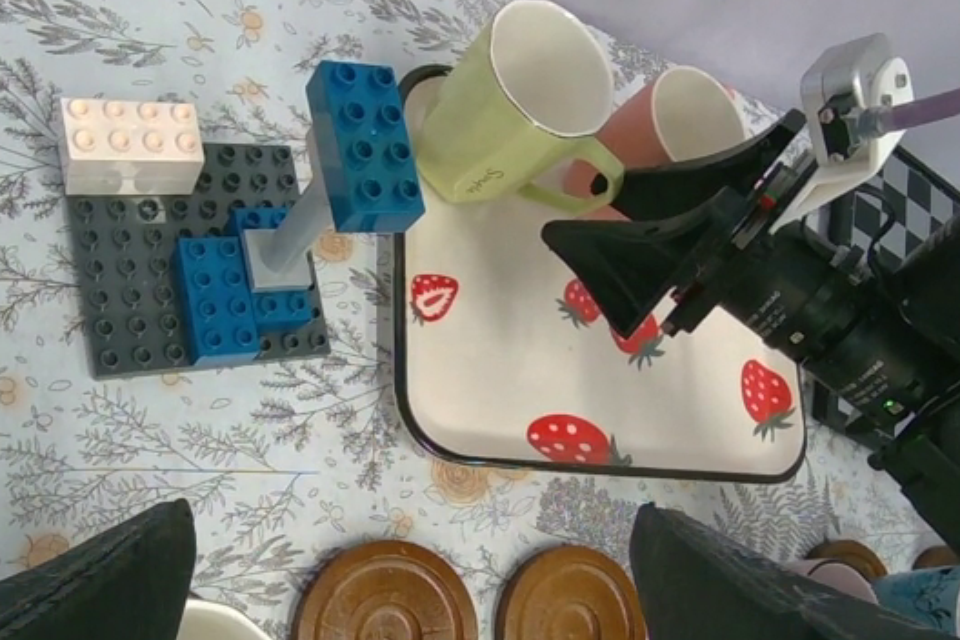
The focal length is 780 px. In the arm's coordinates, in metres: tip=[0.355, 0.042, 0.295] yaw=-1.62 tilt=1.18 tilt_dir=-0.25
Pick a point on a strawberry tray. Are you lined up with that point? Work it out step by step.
Strawberry tray: at (530, 393)
Where the gripper would land if lowered straight down: (169, 590)
Error right in the picture ≈ 0.217 m
Error up in the picture ≈ 0.134 m
Picture right, in the arm's axes = (cos(yaw), sin(yaw)) = (cos(-1.62), sin(-1.62)) = (-0.049, -0.999)
Picture up, in the arm's axes = (-sin(yaw), cos(yaw)) = (0.999, -0.049)
Move = error right × picture right + error up × picture up = 0.217 × (-0.049, -0.999) + 0.134 × (0.999, -0.049) = (0.123, -0.223) m
Goal = tip + move = (0.355, 0.042) + (0.123, -0.223) = (0.478, -0.181) m
Distance to move = √(0.123² + (-0.223)²) = 0.255 m
Lined up (within 0.02 m)? 0.255 ≥ 0.02, so no
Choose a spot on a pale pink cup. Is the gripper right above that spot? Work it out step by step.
Pale pink cup: at (659, 115)
Where the gripper would land if lowered straight down: (169, 590)
Error right in the picture ≈ 0.265 m
Error up in the picture ≈ 0.305 m
Picture right, in the arm's axes = (cos(yaw), sin(yaw)) = (cos(-1.62), sin(-1.62)) = (-0.049, -0.999)
Picture up, in the arm's axes = (-sin(yaw), cos(yaw)) = (0.999, -0.049)
Move = error right × picture right + error up × picture up = 0.265 × (-0.049, -0.999) + 0.305 × (0.999, -0.049) = (0.292, -0.280) m
Goal = tip + move = (0.355, 0.042) + (0.292, -0.280) = (0.647, -0.238) m
Distance to move = √(0.292² + (-0.280)²) = 0.405 m
Lined up (within 0.02 m)? 0.405 ≥ 0.02, so no
